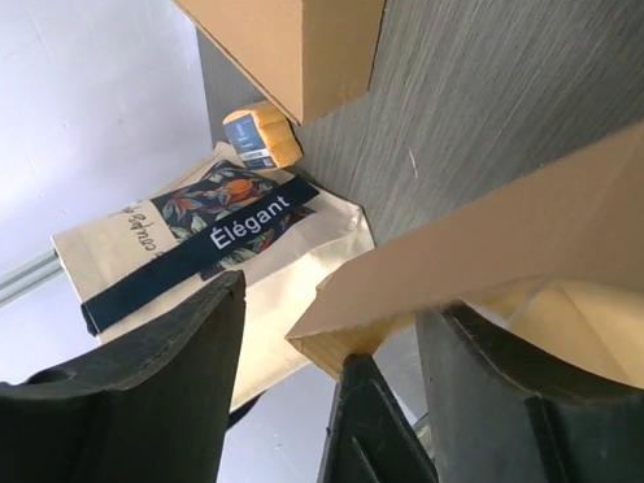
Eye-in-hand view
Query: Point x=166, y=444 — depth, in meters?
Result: 0.087
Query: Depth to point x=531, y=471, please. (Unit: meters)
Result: 0.064
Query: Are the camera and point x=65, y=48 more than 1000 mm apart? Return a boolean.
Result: False
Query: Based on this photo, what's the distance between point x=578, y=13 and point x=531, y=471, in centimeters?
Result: 21.4
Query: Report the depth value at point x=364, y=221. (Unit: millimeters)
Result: 493
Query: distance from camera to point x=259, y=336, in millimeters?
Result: 510
